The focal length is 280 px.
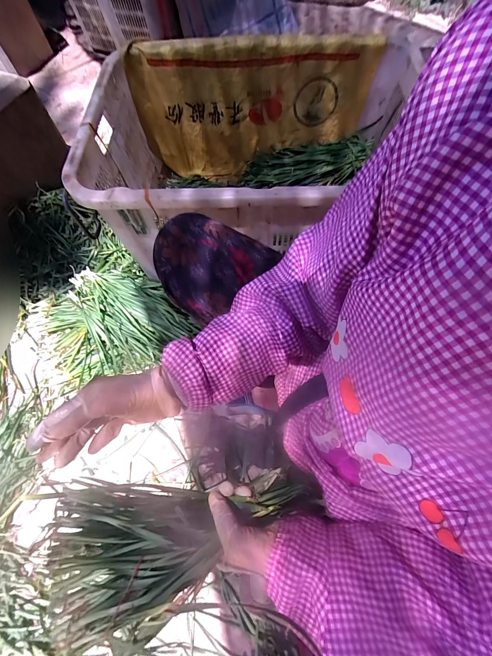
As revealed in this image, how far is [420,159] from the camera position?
16.2 cm

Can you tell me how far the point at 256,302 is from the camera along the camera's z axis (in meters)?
0.37

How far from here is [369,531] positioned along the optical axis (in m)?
0.30

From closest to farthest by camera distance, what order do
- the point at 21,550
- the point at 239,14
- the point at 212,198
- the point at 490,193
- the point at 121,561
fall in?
1. the point at 490,193
2. the point at 121,561
3. the point at 212,198
4. the point at 21,550
5. the point at 239,14

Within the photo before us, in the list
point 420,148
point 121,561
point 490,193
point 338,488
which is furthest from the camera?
point 338,488

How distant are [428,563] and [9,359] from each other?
0.91m

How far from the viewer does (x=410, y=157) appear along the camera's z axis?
0.17m

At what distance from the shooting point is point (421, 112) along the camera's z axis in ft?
0.53

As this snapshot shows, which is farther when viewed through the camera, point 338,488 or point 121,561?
point 338,488

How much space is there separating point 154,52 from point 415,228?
74.2 centimetres

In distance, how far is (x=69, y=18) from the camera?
105.8 cm

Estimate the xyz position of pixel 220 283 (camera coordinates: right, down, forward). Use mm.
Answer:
(-36, -63, 395)

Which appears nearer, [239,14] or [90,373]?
[90,373]

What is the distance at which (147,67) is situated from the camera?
602 millimetres

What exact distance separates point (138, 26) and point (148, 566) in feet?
5.00

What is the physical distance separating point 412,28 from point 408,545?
243.7 centimetres

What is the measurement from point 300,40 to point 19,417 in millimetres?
1085

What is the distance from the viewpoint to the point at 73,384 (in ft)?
2.18

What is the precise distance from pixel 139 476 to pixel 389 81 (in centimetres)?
110.7

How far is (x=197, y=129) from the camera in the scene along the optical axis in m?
0.78

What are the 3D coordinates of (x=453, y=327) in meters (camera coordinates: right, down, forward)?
(0.101, 0.000, 0.136)

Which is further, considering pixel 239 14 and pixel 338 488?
pixel 239 14

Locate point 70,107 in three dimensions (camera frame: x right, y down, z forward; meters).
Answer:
(-0.636, -0.799, 1.010)
